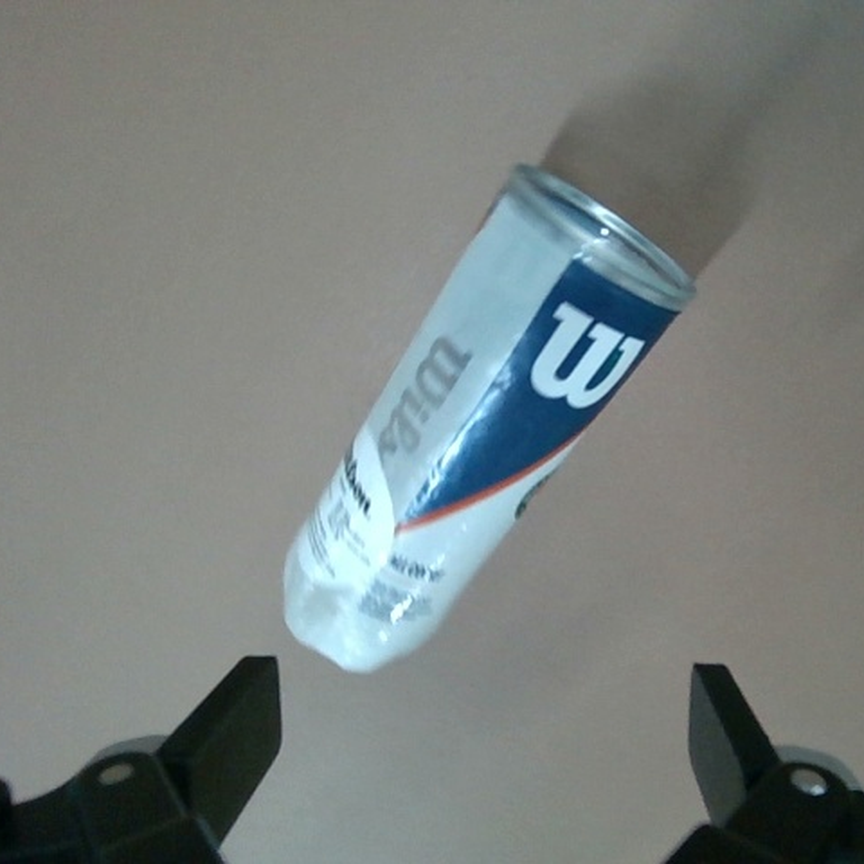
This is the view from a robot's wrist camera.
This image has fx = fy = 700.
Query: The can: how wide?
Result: Something like 7 centimeters.
